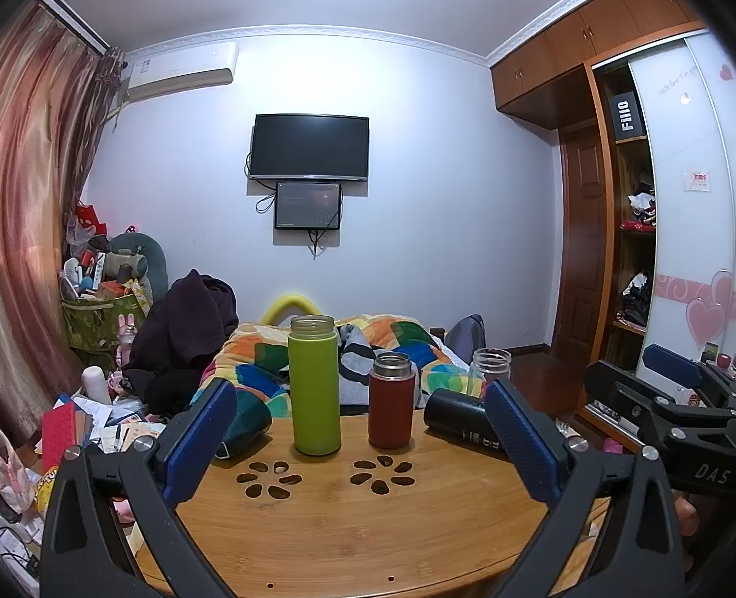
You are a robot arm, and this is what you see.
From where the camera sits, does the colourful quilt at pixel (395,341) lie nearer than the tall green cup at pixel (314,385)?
no
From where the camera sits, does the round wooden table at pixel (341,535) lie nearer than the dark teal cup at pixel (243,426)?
yes
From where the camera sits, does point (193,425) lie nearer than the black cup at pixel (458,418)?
yes
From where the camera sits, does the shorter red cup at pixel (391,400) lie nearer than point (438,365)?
yes
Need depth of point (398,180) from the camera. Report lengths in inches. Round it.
74in
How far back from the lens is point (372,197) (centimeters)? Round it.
187cm
